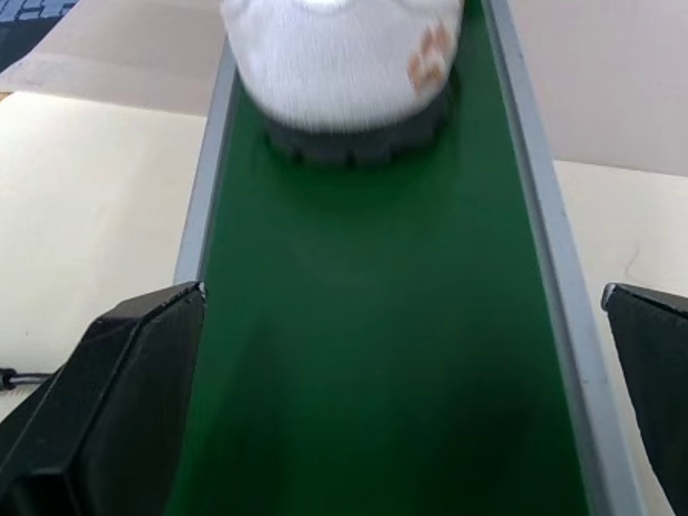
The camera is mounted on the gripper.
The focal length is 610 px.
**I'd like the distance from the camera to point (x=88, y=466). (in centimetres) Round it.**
Somewhere near 6 cm.

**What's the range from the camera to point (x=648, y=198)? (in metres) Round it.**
0.21 m or so.

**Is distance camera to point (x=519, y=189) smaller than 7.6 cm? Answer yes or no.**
no

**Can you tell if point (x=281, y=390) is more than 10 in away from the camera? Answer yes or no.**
no

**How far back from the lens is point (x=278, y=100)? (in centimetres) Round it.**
Close to 14 cm.

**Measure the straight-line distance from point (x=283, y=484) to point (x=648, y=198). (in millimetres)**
Around 172 mm, point to point.

